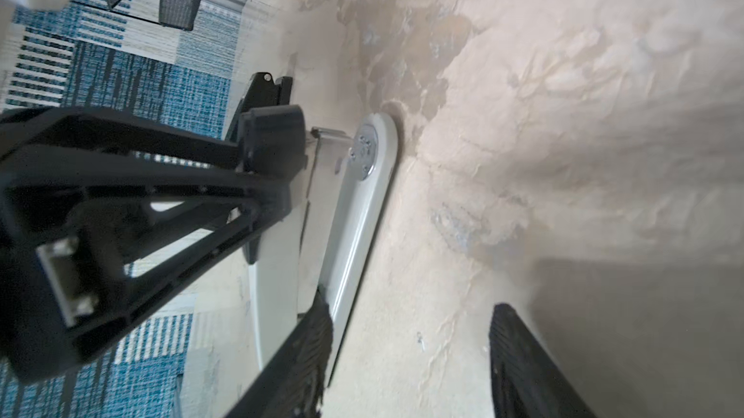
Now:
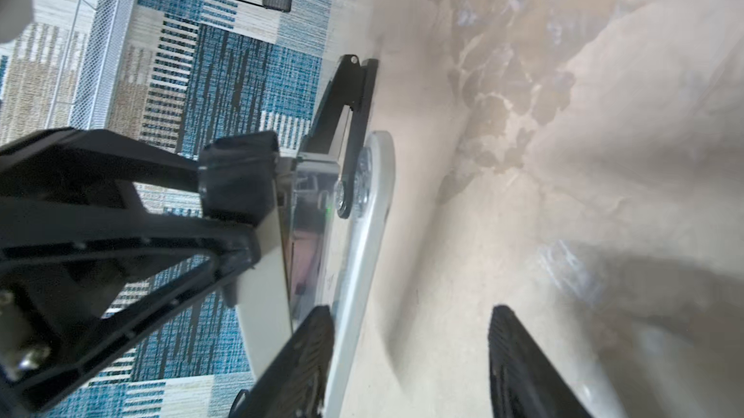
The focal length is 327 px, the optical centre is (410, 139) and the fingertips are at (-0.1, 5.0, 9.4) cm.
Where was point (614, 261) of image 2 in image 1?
[477, 210]
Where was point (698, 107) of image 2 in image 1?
[516, 97]
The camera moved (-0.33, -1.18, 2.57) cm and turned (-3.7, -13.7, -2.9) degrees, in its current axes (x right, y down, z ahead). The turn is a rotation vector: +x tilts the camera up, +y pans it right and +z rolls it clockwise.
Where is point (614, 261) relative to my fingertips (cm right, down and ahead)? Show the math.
Same point in image 1: (477, 210)
Lens distortion: small
With the camera's turn undone = (477, 210) rotated by (3.7, 13.7, 2.9) degrees = (559, 198)
Disparity in y = 198 - 261 = -63 px
Pixels from centre = 198 - 139 = 59 px
Depth = (focal length * move down - pixels from centre * move ahead) / disparity = (327 * (-1.18) - 59 * 2.57) / (-63) = (-385.86 - 151.63) / (-63) = -537.49 / (-63) = 8.5 cm
Right of the camera ~ 5.3 cm
Down from the camera ~ 3.0 cm
Offset = (right, down, depth) - fingertips = (5.3, 3.0, 8.5) - (-0.1, 5.0, 9.4) = (5.4, -2.0, -0.9) cm
Is that point where the fingertips would close? no
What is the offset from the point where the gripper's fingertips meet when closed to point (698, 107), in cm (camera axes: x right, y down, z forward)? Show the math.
Same point in image 1: (516, 97)
Lens distortion: small
With the camera's turn undone = (516, 97) rotated by (3.7, 13.7, 2.9) degrees = (616, 77)
Disparity in x = 616 - 698 = -82 px
Pixels from centre = 616 - 410 = 206 px
Depth = (focal length * move right - pixels from centre * move ahead) / disparity = (327 * (-0.33) - 206 * 2.57) / (-82) = (-107.91 - 529.42) / (-82) = -637.33 / (-82) = 7.8 cm
Right of the camera = (x - centre x) * depth / focal length = (698 - 410) * 7.8 / 327 = 6.9 cm
Down from the camera = (y - centre y) * depth / focal length = (107 - 139) * 7.8 / 327 = -0.8 cm
Offset = (right, down, depth) - fingertips = (6.9, -0.8, 7.8) - (-0.1, 5.0, 9.4) = (7.0, -5.8, -1.6) cm
Is that point where the fingertips would close? no
